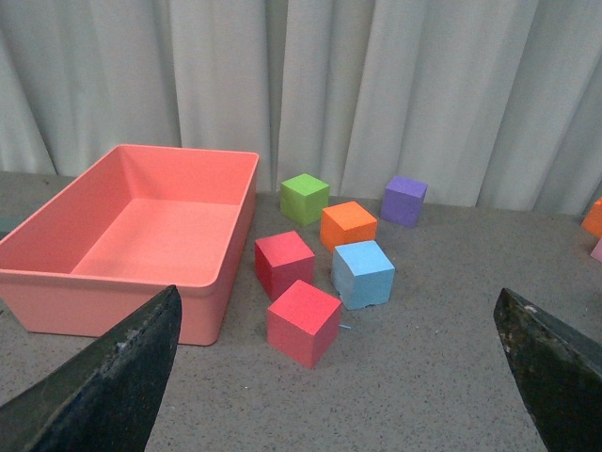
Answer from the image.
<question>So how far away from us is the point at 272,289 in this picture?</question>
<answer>47.5 centimeters.</answer>
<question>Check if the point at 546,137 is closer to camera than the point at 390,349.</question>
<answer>No.</answer>
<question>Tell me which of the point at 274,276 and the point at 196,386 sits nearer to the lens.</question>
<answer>The point at 196,386.</answer>
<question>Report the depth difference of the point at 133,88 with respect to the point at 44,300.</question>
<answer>25.5 centimeters.</answer>
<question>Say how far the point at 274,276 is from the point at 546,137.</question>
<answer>53.4 centimeters.</answer>
